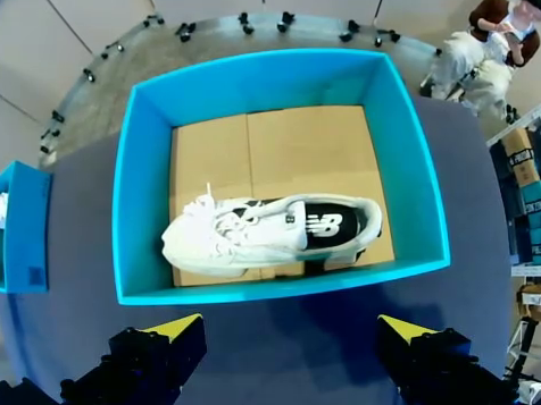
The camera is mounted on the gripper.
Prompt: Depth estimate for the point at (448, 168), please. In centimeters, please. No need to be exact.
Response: Looks like 37 cm.

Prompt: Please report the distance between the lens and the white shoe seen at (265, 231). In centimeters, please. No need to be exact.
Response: It's about 26 cm away.

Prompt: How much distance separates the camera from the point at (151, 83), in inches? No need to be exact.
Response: Roughly 11 in from the viewpoint.

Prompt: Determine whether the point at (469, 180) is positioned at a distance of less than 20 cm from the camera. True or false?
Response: false

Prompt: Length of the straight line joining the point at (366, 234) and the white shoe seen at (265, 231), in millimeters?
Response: My estimate is 110 mm.

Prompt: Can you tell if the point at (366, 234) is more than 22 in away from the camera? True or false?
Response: false

